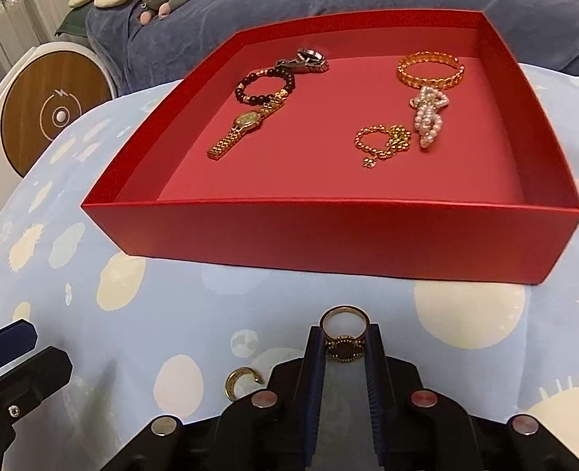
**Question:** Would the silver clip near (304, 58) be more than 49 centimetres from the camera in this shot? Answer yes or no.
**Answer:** no

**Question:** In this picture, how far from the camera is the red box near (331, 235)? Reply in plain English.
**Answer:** About 12.6 centimetres from the camera.

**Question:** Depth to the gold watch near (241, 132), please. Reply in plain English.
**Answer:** Estimated at 24.2 centimetres.

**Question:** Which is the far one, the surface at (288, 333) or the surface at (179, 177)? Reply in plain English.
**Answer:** It would be the surface at (179, 177).

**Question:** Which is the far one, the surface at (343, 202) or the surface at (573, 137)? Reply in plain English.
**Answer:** It's the surface at (573, 137).

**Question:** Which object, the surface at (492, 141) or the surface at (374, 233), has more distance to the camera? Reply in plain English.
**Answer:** I'd go with the surface at (492, 141).

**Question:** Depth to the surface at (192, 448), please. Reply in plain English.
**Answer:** It's 6.7 centimetres away.

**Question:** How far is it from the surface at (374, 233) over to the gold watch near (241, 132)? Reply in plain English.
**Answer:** About 16.1 centimetres.

